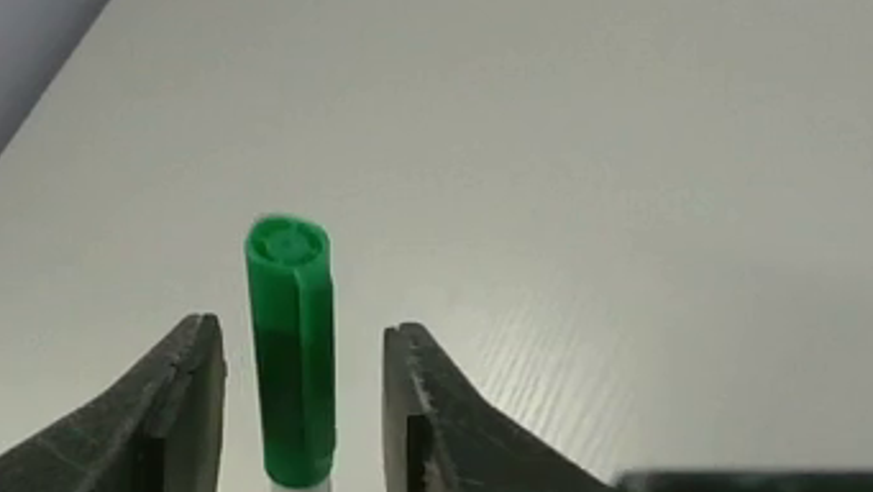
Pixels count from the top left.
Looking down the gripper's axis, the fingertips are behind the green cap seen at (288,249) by 0.6 centimeters.
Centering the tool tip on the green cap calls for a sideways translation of 0.5 centimeters left.
